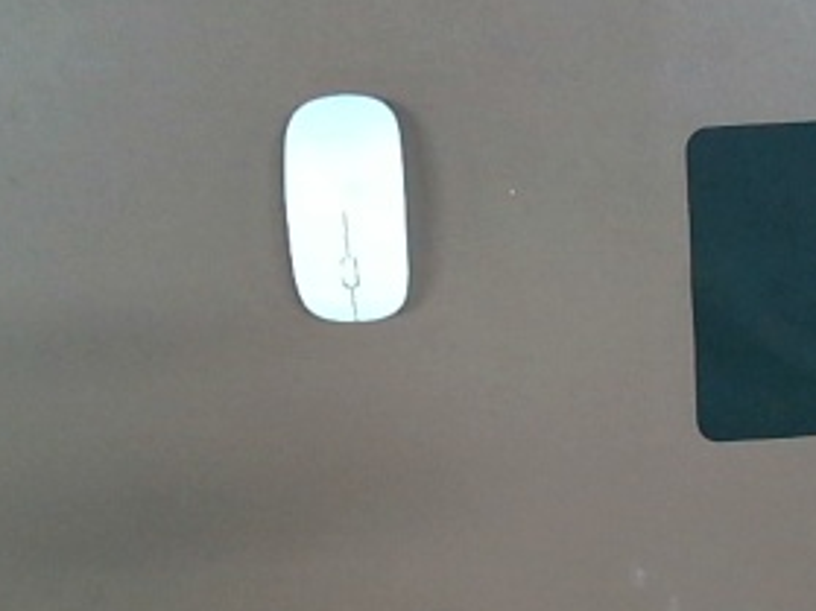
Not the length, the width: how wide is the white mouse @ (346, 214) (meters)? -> It's about 0.058 meters across.
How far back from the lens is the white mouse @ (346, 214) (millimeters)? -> Maybe 560 millimeters.
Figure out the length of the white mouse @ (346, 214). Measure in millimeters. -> About 112 millimeters.
